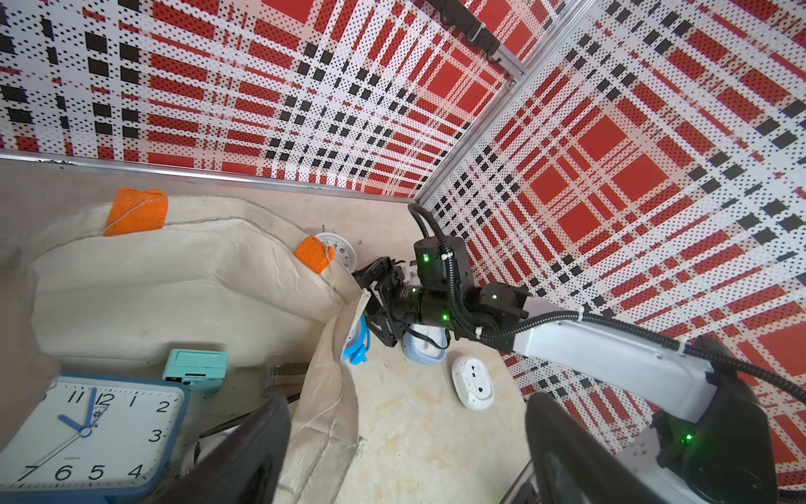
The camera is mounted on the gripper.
In the wrist camera view, aligning the jaws with the blue square alarm clock seen at (95, 431) takes a move of 309 millimeters to the left and 190 millimeters down.
In this image, the depth of the cream canvas bag seen at (174, 283) is roughly 320 millimeters.
The small teal clock seen at (196, 368) sits 348 millimeters from the gripper's fingertips.
To be level with the blue square alarm clock seen at (95, 431), the gripper must still advance 112 millimeters.
The cream canvas bag seen at (174, 283) is positioned to the gripper's left.
